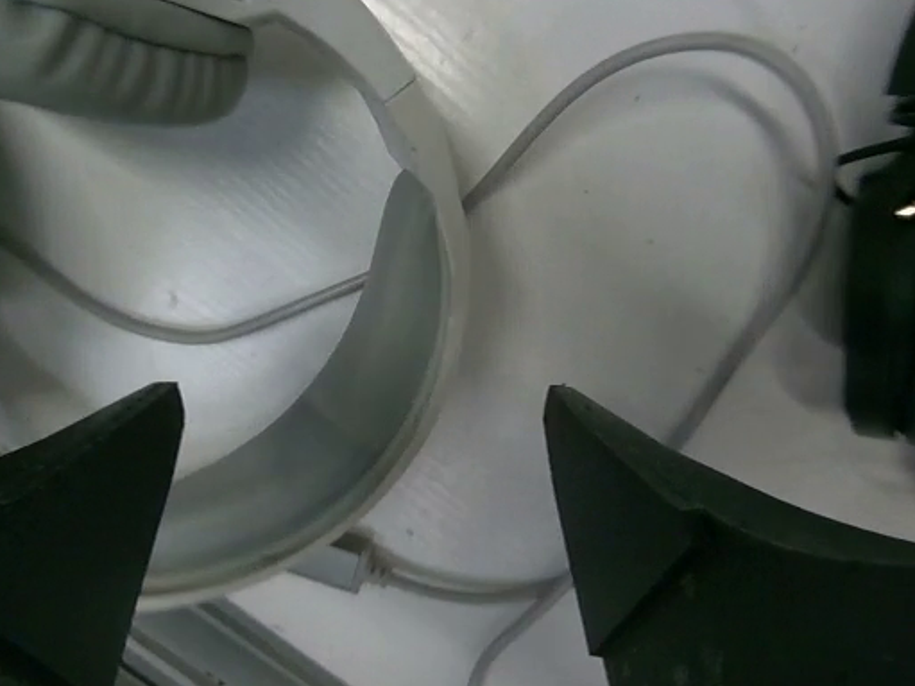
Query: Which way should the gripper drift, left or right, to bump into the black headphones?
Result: Right.
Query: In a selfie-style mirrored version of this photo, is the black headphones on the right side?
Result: No.
